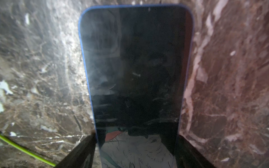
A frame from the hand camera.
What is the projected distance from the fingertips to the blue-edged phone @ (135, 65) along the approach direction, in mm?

7

